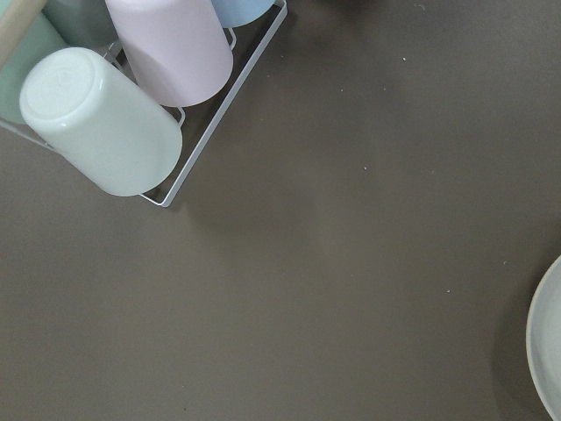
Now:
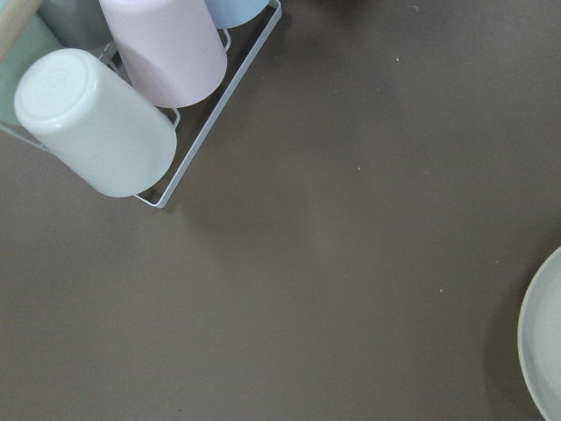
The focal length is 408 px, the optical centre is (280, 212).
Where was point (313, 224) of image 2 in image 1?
[318, 224]
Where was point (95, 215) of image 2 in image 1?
[100, 214]
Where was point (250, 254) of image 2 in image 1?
[255, 254]
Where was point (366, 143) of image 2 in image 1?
[372, 142]
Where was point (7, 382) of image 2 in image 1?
[12, 382]
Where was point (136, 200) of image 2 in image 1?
[141, 199]
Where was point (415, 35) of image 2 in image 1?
[422, 34]
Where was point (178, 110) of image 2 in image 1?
[183, 109]
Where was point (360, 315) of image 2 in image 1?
[366, 316]
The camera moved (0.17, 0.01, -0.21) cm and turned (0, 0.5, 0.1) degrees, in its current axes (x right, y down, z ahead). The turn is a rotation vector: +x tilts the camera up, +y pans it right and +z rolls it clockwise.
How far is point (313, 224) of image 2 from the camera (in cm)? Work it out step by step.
In image 1: (318, 224)
Lens distortion: small
Corrected for the turn = (318, 224) rotated by (0, -0.5, -0.1) degrees = (314, 224)
Parallax in x = 314 - 313 = 1 px, too small to triangulate
Estimated depth ~ 36.5 cm
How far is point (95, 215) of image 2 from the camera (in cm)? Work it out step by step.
In image 1: (100, 214)
Lens distortion: small
Corrected for the turn = (100, 214) rotated by (0, -0.5, -0.1) degrees = (96, 214)
Parallax in x = 96 - 95 = 1 px, too small to triangulate
Estimated depth ~ 38.2 cm
